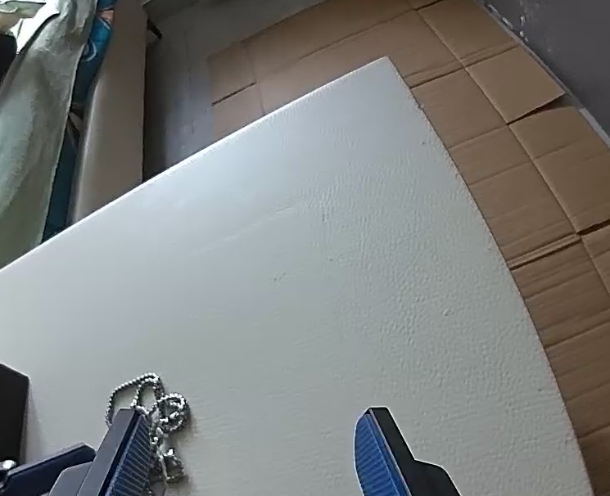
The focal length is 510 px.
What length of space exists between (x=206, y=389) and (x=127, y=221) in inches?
5.96

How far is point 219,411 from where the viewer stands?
0.733ft

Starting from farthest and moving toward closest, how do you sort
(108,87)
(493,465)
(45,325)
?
(108,87), (45,325), (493,465)

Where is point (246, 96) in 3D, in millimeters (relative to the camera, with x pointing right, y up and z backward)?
(-133, 361, -1154)

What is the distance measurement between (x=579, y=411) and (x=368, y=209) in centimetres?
46.7

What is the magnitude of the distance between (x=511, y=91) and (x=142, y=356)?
0.813 metres

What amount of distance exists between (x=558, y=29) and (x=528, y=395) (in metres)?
0.762

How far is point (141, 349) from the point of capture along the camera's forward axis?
0.265 metres

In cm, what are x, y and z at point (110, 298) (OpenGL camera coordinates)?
(-12.1, -3.0, -29.8)

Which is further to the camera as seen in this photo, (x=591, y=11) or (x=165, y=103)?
(x=165, y=103)

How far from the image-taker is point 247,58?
1.254 metres

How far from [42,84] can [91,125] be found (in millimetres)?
134

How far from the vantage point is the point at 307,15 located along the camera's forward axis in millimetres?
1248

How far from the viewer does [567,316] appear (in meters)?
0.596

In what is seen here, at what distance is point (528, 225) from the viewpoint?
0.688m

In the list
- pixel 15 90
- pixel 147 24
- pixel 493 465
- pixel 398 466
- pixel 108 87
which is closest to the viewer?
pixel 398 466

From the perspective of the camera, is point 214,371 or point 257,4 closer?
point 214,371

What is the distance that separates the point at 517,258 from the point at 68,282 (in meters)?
0.580

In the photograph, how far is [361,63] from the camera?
1.046 meters

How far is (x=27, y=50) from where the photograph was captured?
30.66 inches

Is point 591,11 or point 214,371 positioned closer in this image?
point 214,371

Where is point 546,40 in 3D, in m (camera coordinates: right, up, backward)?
(0.437, 0.375, -0.777)

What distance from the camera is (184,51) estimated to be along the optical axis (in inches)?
56.33
